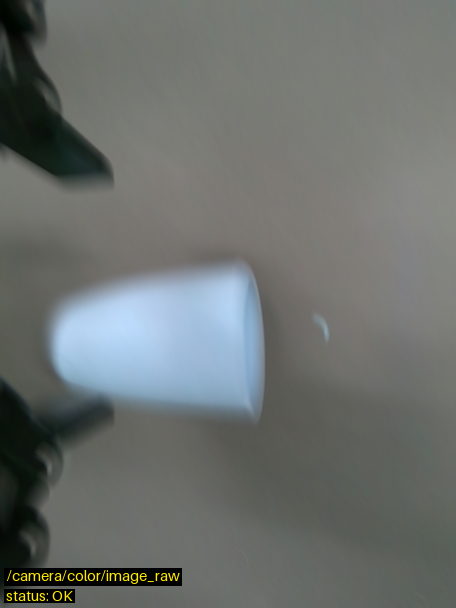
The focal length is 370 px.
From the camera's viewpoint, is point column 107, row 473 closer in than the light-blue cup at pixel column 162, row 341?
no
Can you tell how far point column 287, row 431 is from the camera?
roughly 23.8 centimeters
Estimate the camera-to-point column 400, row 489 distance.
roughly 23.3 centimeters
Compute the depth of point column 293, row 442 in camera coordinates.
roughly 23.8 centimeters
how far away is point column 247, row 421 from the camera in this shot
roughly 24.1 centimeters
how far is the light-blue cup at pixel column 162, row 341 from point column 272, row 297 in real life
roughly 7.4 centimeters
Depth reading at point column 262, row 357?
roughly 23.7 centimeters
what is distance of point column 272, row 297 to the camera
roughly 23.4 centimeters
